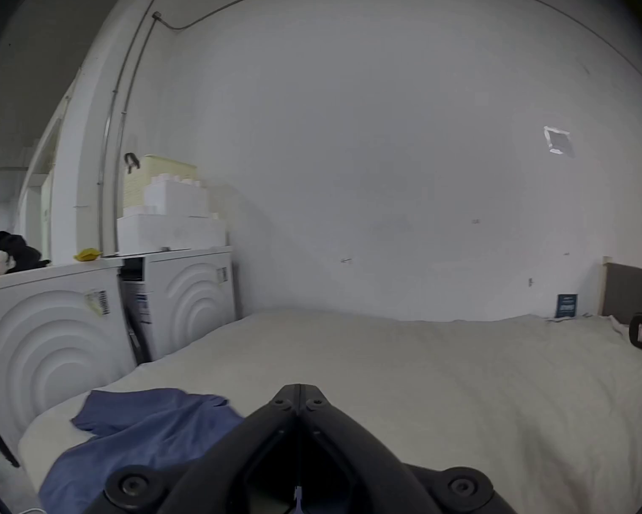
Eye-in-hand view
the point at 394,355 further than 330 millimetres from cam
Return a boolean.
True

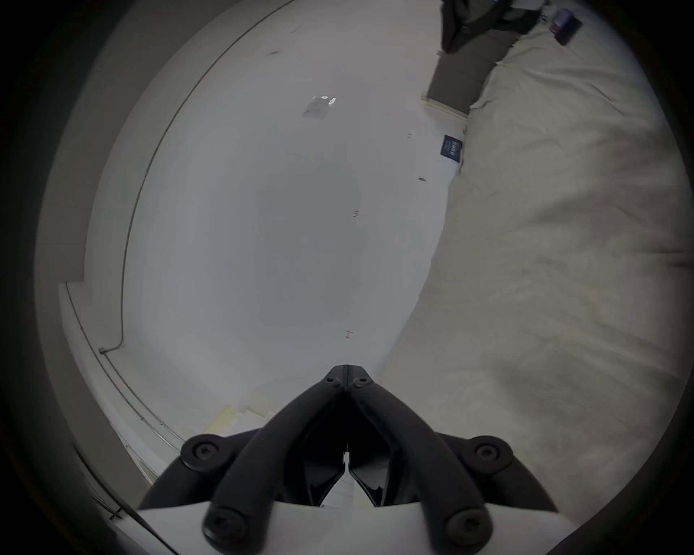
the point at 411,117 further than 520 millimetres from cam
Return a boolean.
True

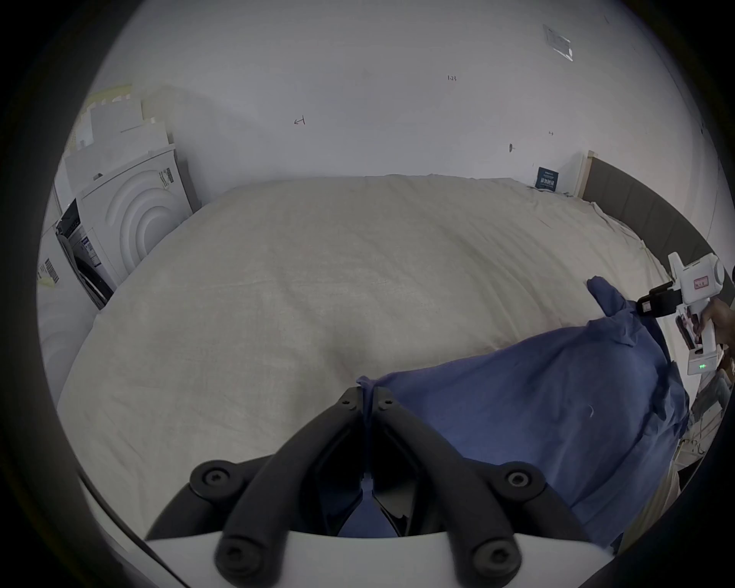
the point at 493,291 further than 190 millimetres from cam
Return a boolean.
True

